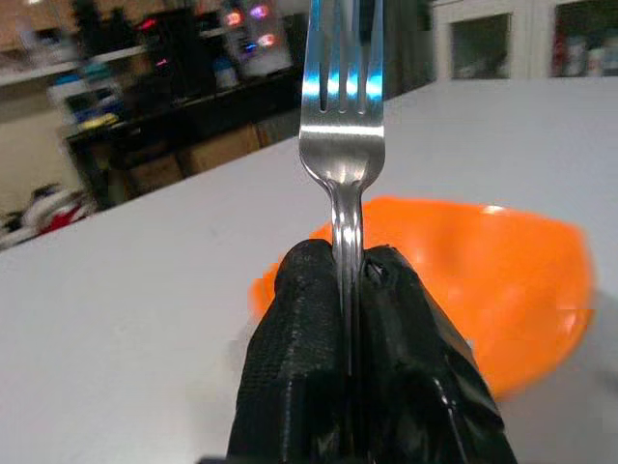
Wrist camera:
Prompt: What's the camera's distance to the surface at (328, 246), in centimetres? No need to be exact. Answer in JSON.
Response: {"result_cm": 10}

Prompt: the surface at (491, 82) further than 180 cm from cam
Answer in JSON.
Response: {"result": false}

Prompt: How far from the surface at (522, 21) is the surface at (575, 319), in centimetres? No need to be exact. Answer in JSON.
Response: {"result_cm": 109}

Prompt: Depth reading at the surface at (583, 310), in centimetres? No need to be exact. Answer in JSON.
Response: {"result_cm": 19}

